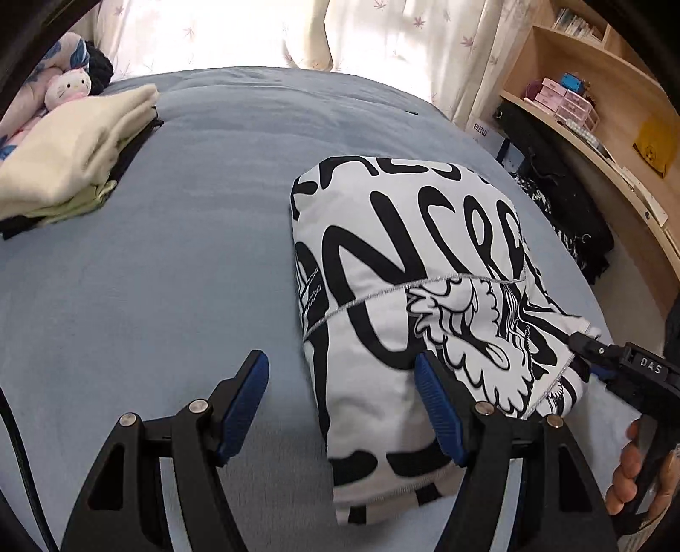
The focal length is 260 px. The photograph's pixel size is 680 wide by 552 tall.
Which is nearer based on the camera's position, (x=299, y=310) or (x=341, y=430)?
(x=341, y=430)

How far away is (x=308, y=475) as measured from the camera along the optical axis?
11.4cm

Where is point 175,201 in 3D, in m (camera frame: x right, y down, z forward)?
(-0.164, -0.077, 0.219)

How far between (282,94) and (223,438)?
627 mm

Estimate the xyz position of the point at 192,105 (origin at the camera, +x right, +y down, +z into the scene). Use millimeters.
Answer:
(-287, -339, 377)

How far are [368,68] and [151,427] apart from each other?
4.133ft

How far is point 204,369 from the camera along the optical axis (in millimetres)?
138

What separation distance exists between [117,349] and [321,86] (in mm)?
770

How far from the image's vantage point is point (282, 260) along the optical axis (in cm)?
20.7

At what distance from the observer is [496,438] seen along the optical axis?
0.056 meters

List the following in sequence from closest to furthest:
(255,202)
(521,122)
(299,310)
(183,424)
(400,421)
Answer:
(183,424) → (400,421) → (299,310) → (255,202) → (521,122)

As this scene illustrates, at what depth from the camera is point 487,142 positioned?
0.965 metres

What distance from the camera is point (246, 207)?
0.236 m

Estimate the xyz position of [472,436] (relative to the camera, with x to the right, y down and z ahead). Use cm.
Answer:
(4.1, 4.9, 6.3)

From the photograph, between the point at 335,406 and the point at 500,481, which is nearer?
the point at 500,481

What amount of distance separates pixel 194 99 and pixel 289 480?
63.0 cm

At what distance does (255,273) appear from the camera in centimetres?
19.3

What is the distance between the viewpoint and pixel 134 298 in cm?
14.9

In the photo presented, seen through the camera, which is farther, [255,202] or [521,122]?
[521,122]

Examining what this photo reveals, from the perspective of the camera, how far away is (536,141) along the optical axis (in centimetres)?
68.7

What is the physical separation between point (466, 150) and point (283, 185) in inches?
20.85

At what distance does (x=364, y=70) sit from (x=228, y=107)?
81.4 cm

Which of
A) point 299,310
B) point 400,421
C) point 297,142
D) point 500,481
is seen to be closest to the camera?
point 500,481
